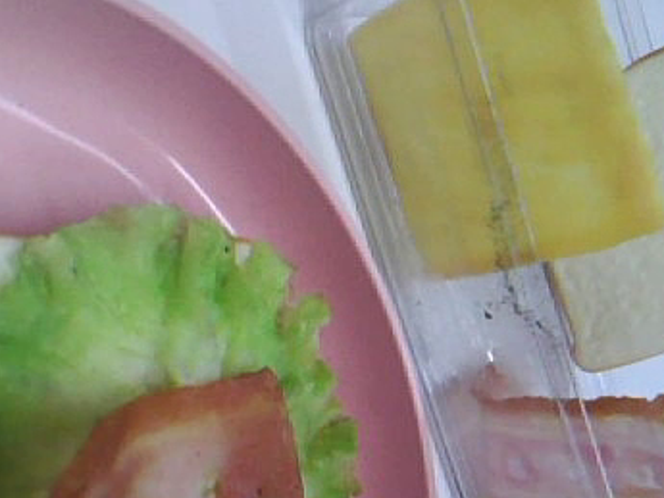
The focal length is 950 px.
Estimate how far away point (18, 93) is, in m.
0.19
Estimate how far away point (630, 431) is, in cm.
25.9
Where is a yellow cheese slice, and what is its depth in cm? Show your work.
Position in the image: (497, 91)
Opposite edges: (387, 153), (622, 78)
Size in pixels = sqrt((622 - 387)^2 + (153 - 78)^2) = 247 px
Real size: about 6.9 cm
Depth = focal length * real size / size in pixels = 950 * 6.9 / 247 = 26.5 cm
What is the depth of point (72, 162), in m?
0.21
